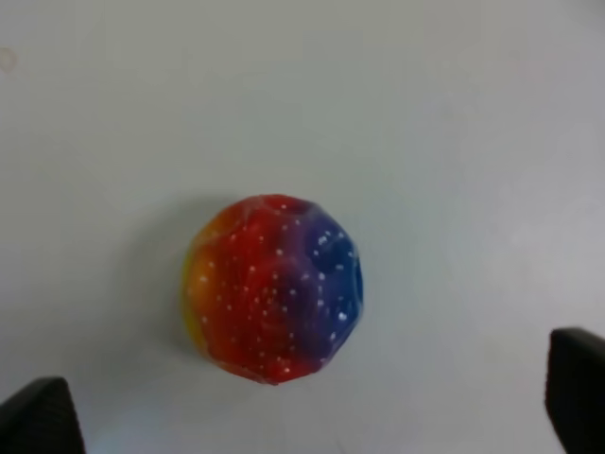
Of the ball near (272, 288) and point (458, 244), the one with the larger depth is point (458, 244).
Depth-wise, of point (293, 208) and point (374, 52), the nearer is point (293, 208).
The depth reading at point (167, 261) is 22.7 cm.
